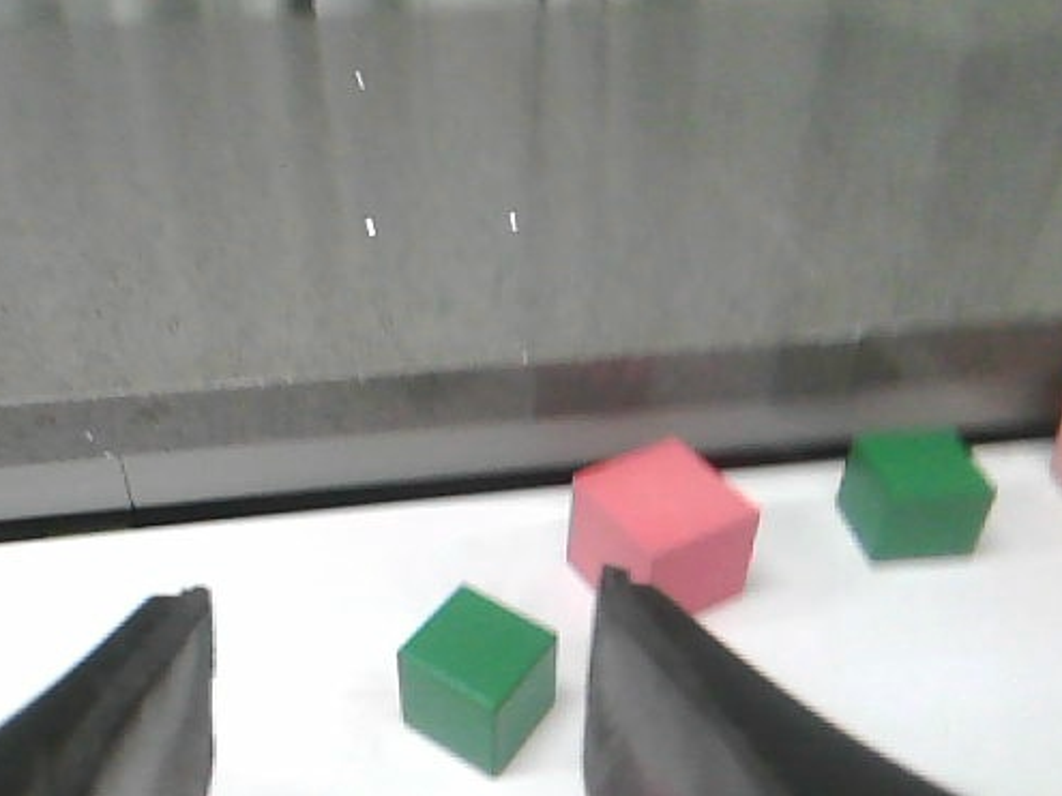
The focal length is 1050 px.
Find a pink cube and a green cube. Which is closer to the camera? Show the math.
Pink cube: pixel (659, 513), depth ≈ 47.5 cm
Green cube: pixel (477, 668), depth ≈ 42.3 cm
Depths: 42.3 < 47.5
Closer to the camera: green cube
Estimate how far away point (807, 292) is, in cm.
55.0
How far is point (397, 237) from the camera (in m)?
0.622
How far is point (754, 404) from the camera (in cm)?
54.6
